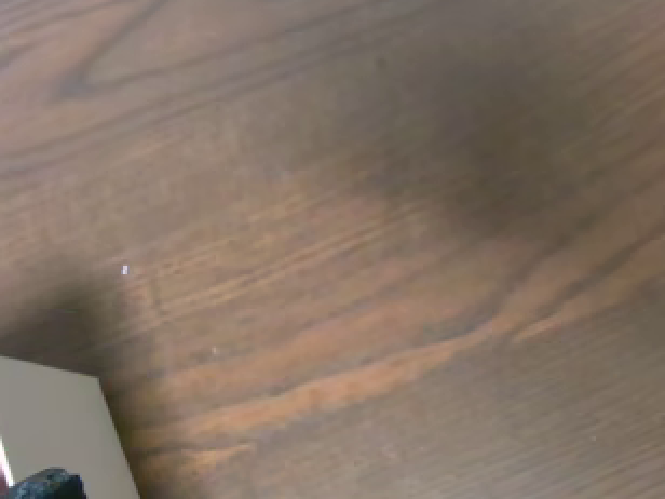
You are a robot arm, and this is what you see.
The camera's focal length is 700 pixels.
Input: Tell me the distance from the camera to pixel <642, 363>. Reply in plain English.
Output: The distance from the camera to pixel <642, 363> is 32.0 centimetres.
Input: Can you tell how far pixel <620, 305> is from the camera? Reply in plain English.
Output: The camera's distance to pixel <620, 305> comes out to 33.1 centimetres.
Input: Between pixel <11, 132> and pixel <385, 147>, what's closest to the camera? Reply in plain English.
Output: Comparing pixel <11, 132> with pixel <385, 147>, the nearer to the camera is pixel <385, 147>.
Input: Depth of pixel <26, 52> from the viewer? Reply in plain English.
Output: Pixel <26, 52> sits 46.8 centimetres from the camera.
Input: Let me know the depth of pixel <320, 141>. Reply in plain English.
Output: From the lens, pixel <320, 141> is about 39.9 centimetres away.
Input: Guess how far pixel <426, 370> is from the lens. Reply in plain English.
Output: Relative to the camera, pixel <426, 370> sits at a depth of 34.5 centimetres.
Input: Not the pixel distance, the real one: how far is pixel <385, 147> from pixel <620, 305>? Reply in plain English.
Output: A straight line from pixel <385, 147> to pixel <620, 305> would be 15.1 centimetres long.
